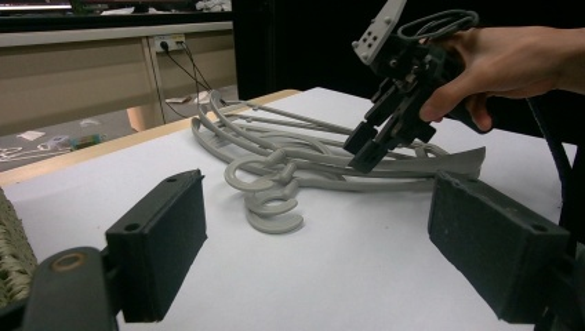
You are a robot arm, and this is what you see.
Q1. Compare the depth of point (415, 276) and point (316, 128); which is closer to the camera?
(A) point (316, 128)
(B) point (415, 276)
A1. B

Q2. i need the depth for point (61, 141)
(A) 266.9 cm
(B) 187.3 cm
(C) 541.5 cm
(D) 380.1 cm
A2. B

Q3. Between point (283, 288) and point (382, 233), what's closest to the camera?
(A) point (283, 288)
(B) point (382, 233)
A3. A

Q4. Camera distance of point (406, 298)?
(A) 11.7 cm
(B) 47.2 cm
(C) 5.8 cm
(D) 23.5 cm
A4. D

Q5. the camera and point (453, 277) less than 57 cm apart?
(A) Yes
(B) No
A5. A

